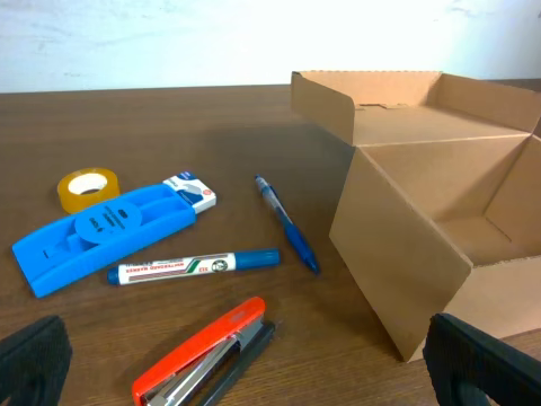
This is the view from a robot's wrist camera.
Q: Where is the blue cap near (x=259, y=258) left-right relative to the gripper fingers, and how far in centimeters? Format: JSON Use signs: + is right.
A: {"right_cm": 0.7}
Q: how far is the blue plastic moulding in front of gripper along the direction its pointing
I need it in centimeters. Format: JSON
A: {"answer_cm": 18.1}
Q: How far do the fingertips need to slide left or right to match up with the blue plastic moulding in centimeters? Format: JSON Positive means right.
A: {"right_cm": -12.3}
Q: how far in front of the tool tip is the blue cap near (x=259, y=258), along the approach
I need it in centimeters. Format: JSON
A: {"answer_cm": 18.9}
